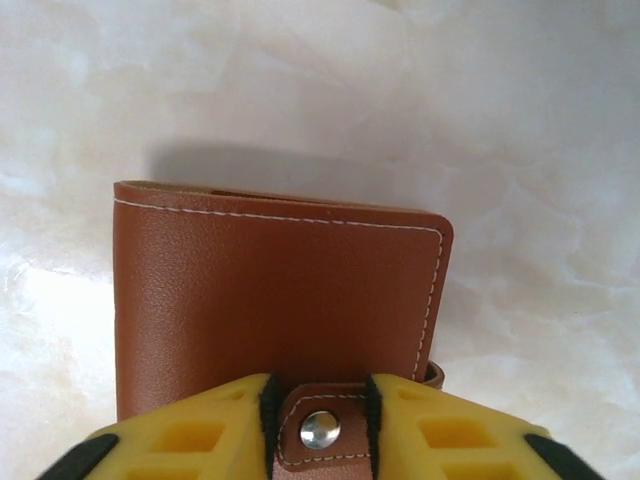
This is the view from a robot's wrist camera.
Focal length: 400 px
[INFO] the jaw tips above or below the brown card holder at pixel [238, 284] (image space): Below.
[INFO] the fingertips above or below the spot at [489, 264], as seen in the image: Below.
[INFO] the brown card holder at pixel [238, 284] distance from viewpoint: 0.081 m.
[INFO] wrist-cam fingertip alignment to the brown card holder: Left by 0.017 m, up by 0.030 m.
